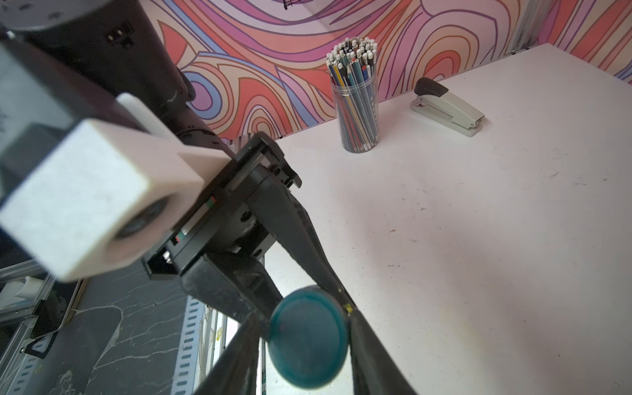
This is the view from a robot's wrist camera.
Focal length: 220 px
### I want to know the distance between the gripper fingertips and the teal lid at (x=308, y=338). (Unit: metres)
0.007 m

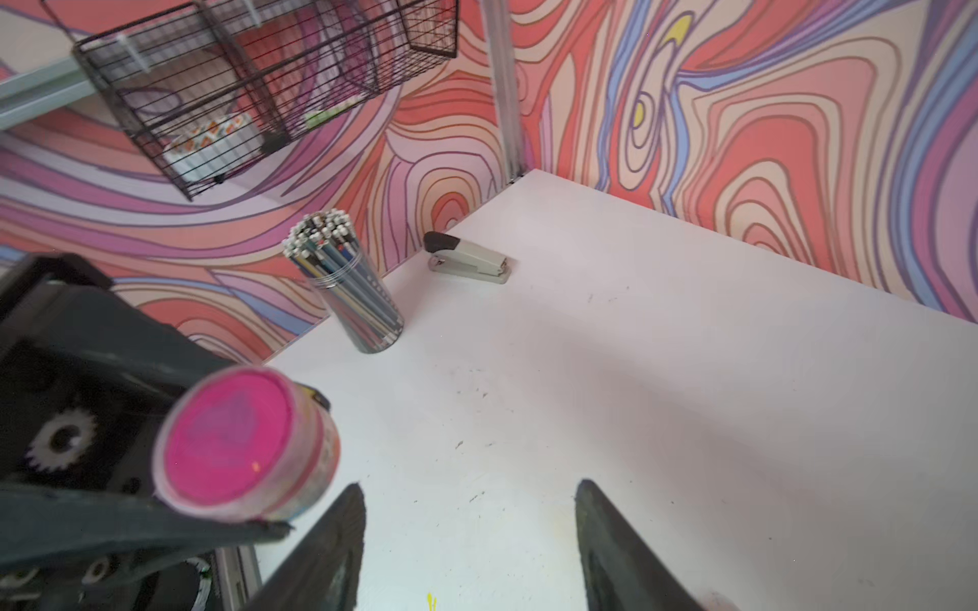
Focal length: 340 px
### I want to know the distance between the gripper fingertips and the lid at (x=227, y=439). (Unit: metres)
0.063 m

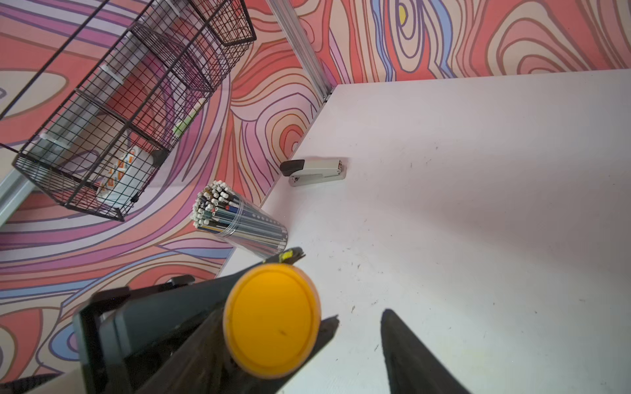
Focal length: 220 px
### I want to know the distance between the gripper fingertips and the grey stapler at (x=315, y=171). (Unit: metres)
0.406 m

